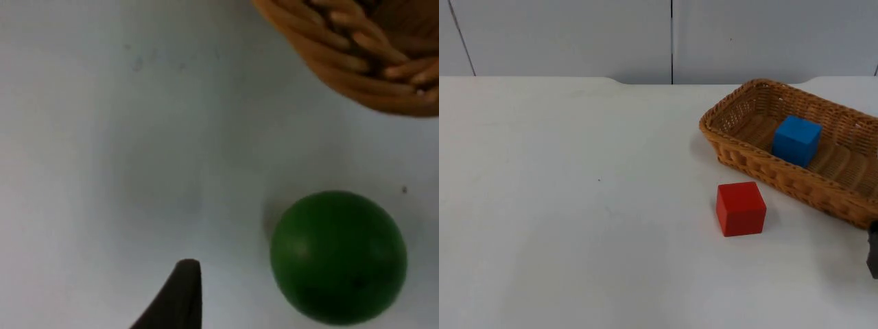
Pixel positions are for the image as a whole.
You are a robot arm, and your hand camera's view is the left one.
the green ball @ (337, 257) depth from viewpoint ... 4.9 inches
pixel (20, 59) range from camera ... 6.0 inches
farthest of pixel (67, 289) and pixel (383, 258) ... pixel (67, 289)
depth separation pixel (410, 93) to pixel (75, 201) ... 2.6 inches
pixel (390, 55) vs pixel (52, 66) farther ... pixel (52, 66)
